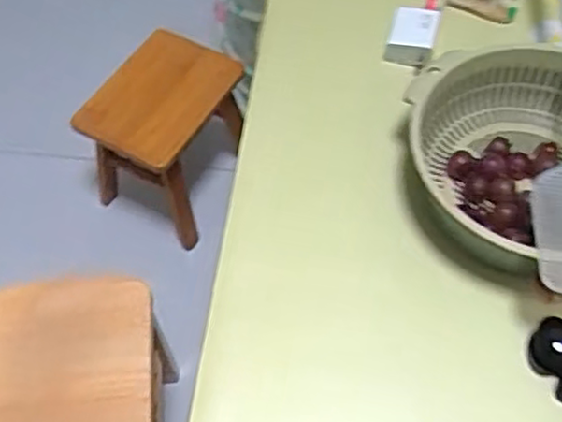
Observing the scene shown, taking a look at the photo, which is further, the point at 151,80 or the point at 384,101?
the point at 151,80

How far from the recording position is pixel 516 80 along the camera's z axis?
0.677m

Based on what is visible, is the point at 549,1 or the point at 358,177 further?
the point at 549,1

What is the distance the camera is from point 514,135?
0.683 metres

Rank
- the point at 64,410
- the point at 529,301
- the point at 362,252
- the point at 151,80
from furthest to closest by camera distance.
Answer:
the point at 151,80, the point at 64,410, the point at 362,252, the point at 529,301

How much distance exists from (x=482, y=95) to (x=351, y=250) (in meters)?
0.205

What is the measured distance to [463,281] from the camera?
60.8 cm

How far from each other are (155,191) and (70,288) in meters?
0.338

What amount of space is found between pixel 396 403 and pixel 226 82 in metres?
0.604

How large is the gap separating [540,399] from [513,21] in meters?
0.423

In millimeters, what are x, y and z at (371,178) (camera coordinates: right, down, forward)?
(91, -33, 690)

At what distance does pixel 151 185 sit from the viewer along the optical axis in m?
1.119

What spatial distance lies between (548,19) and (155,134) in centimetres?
54.6

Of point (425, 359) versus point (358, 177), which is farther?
point (358, 177)

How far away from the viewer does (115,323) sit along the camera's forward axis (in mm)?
795

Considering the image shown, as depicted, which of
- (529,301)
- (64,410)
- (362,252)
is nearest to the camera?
(529,301)

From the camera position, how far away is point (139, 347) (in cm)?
78.6

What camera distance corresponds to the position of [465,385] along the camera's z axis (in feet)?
1.883

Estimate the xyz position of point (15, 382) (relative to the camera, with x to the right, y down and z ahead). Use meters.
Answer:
(-0.291, 0.188, 0.769)

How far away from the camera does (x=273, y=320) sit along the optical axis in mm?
639

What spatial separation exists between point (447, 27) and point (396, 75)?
110 millimetres

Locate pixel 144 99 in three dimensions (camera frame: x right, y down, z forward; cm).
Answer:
(-20.8, -17.0, 105.5)

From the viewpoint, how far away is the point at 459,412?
56.6 cm
